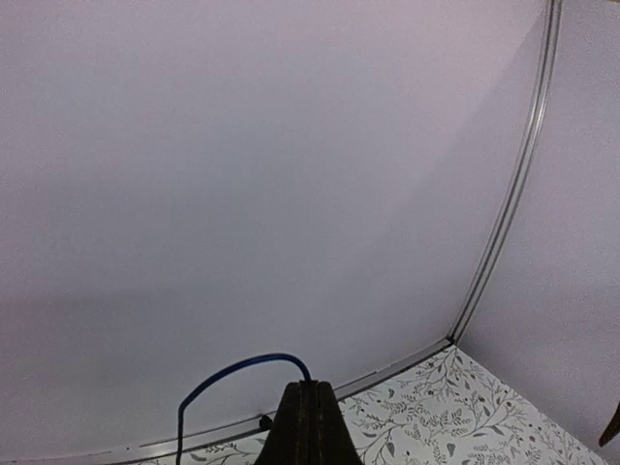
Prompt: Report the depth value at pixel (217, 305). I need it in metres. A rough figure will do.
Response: 0.36

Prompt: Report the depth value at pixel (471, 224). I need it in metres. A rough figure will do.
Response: 0.62

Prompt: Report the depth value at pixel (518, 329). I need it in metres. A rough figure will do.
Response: 0.67

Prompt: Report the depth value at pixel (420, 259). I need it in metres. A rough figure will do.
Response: 0.56

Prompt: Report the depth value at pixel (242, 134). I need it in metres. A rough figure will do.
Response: 0.29

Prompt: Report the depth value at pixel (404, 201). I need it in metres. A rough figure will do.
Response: 0.46

